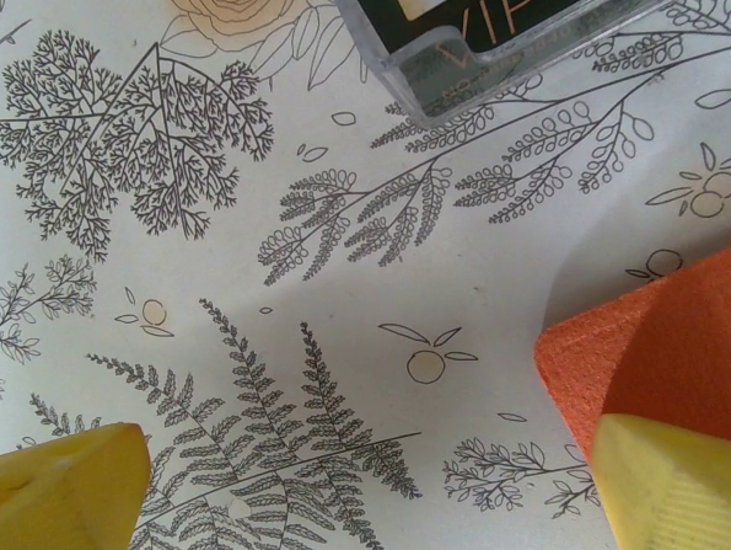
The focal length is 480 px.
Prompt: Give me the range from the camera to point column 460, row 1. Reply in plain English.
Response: It's 75 millimetres away.

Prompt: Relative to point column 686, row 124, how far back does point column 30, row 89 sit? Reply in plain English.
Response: 40 millimetres behind.

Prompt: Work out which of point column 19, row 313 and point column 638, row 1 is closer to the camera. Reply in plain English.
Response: Should be point column 638, row 1.

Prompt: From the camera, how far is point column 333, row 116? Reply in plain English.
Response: It's about 106 millimetres away.

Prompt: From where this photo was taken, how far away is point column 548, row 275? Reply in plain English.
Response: Somewhere near 99 millimetres.

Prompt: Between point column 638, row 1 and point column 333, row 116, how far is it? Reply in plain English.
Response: About 62 millimetres, straight-line.

